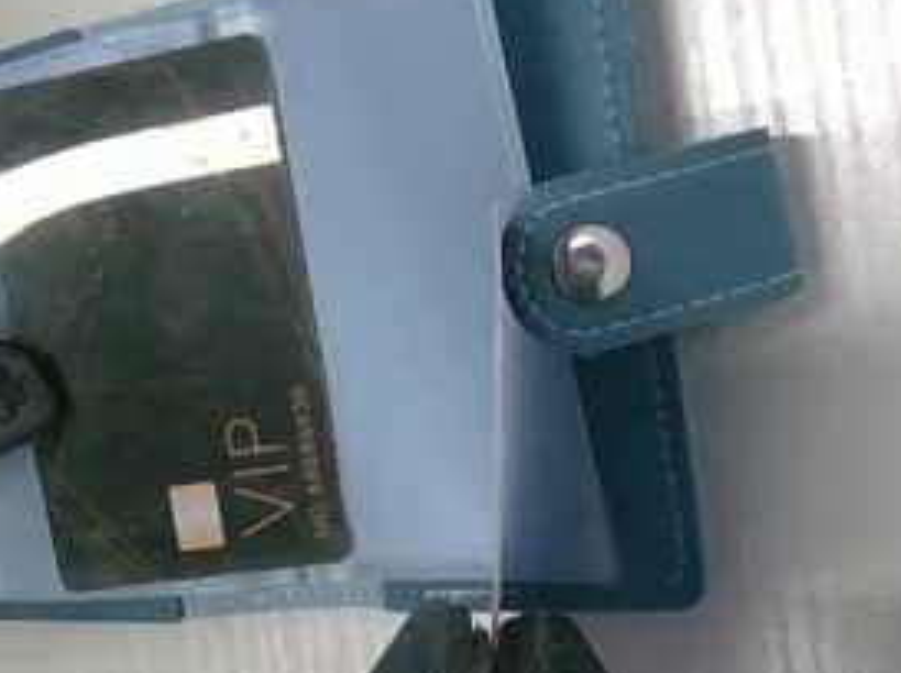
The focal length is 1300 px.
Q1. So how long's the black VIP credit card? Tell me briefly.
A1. 8.0 cm end to end.

